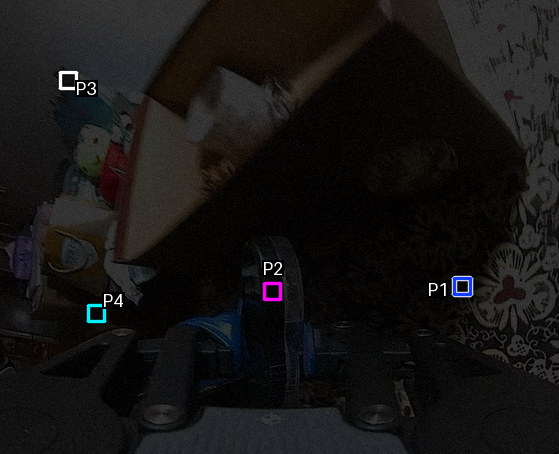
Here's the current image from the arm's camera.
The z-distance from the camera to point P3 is 732mm.
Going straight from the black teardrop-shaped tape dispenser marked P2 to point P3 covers 892mm.
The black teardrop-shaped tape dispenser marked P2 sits 106mm from the camera.
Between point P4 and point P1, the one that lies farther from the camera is point P4.
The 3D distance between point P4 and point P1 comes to 1128mm.
